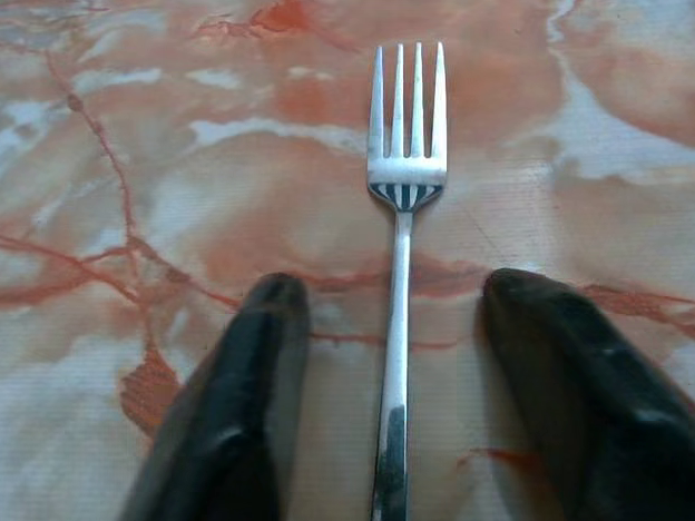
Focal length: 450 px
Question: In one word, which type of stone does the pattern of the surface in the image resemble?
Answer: Marble

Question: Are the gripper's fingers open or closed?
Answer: The gripper's fingers are open.

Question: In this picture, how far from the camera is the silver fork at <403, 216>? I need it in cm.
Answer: That's 12.2 centimeters.

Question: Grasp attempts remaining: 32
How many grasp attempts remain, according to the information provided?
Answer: 32 grasp attempts

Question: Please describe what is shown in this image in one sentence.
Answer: A silver fork with four tines lies on a reddish and white marbled surface between two dark gripper fingers.

